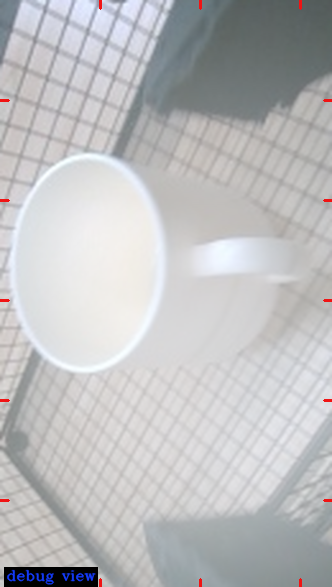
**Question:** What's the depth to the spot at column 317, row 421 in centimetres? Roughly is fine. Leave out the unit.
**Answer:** 25

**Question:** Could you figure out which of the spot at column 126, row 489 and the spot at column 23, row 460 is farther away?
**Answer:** spot at column 23, row 460

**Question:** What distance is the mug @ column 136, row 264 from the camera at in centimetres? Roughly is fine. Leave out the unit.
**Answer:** 30

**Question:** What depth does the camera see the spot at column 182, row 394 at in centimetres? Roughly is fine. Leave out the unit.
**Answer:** 30

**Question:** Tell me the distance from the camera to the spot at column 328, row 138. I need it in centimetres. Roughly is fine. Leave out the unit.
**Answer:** 25

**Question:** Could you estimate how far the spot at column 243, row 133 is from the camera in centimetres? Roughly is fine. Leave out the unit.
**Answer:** 28

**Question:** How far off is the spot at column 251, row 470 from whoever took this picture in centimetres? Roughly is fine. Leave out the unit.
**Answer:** 27

